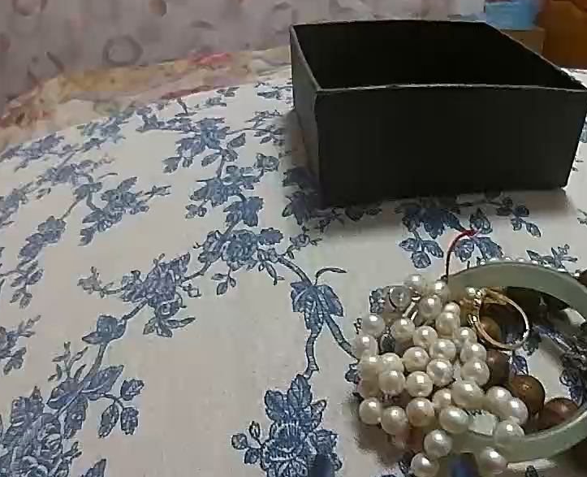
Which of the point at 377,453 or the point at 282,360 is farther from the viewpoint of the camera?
the point at 282,360

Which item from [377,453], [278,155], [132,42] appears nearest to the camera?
[377,453]

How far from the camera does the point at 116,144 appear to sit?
31.5 cm

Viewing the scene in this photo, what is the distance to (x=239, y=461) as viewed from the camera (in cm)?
13.3

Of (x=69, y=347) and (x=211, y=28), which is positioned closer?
(x=69, y=347)

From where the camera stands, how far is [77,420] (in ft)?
0.492

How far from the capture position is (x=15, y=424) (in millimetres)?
151

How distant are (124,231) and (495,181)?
177mm

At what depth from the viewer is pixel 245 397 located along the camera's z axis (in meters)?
0.151

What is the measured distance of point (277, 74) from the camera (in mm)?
1200

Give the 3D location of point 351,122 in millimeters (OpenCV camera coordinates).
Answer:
(22, -48, 200)

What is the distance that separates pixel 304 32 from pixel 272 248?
6.09 inches

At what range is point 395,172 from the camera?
0.218 meters

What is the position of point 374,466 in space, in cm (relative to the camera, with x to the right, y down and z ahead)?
(2.1, 6.3, 12.7)

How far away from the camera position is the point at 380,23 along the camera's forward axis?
29.2 centimetres

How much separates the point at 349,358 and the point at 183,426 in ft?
0.191

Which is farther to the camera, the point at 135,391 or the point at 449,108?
the point at 449,108

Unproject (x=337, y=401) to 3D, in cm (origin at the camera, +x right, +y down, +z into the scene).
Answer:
(1.3, 4.9, 14.6)

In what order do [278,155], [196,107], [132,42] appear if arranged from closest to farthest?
[278,155], [196,107], [132,42]

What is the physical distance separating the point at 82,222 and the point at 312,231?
12.2 centimetres

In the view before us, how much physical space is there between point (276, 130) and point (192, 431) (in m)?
0.200

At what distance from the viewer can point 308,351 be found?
16.3cm

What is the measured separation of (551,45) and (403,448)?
6.499ft
